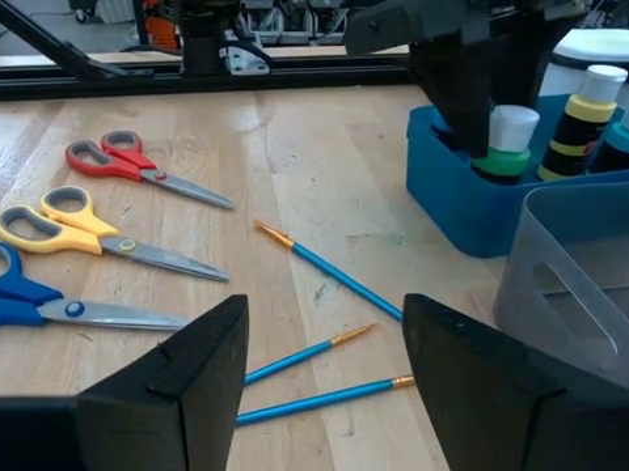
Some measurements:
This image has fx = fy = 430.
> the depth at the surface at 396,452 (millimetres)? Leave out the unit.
205
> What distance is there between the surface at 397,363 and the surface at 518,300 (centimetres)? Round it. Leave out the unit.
8
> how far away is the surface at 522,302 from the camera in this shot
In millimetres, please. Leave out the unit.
239
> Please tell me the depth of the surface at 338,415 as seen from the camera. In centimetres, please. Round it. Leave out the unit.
22
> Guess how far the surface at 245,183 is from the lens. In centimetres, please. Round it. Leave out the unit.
38
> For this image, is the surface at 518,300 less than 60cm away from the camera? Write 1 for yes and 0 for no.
1
